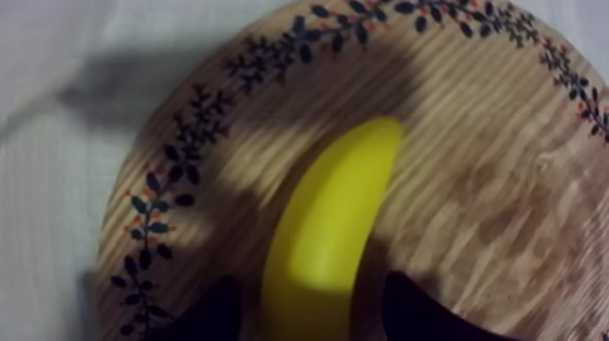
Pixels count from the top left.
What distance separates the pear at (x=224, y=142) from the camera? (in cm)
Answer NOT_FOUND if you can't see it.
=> NOT_FOUND
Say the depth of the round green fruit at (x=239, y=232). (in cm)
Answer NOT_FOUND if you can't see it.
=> NOT_FOUND
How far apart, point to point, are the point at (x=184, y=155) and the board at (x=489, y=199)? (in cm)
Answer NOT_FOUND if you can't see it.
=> 14.3
